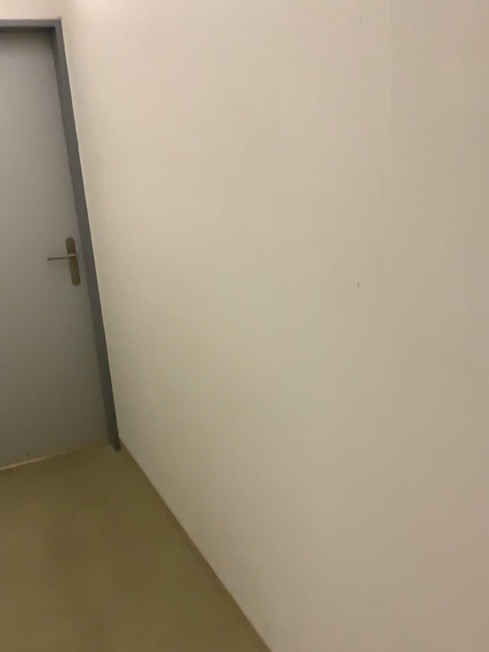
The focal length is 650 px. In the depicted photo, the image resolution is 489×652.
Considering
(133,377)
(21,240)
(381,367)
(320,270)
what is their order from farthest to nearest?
(21,240)
(133,377)
(320,270)
(381,367)

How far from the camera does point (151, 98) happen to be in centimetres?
195

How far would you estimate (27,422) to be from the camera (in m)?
3.23

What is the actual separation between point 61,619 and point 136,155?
156cm

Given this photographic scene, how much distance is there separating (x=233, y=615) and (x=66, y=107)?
2.25 metres

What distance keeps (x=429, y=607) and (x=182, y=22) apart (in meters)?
1.45

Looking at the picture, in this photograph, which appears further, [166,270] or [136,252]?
[136,252]

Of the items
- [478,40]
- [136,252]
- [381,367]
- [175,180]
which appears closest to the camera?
[478,40]

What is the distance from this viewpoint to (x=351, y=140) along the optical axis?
109cm

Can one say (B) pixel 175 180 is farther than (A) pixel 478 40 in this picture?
Yes

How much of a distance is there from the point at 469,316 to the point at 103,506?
225cm

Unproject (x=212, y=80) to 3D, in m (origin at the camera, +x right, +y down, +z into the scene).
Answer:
(-0.08, -0.58, 1.55)

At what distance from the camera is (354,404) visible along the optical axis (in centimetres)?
121

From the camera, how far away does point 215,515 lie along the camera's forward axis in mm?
2077

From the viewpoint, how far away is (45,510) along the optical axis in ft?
9.18

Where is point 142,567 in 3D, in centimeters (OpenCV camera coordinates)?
(-37, 88, 235)

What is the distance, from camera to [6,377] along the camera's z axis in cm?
313

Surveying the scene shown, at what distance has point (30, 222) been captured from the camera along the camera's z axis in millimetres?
3037

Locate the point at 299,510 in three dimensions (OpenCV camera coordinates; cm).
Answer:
(13, 43, 150)

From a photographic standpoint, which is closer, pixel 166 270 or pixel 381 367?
pixel 381 367

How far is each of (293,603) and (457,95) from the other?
1.29 meters

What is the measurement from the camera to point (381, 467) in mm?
1164

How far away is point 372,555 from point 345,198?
0.68 meters
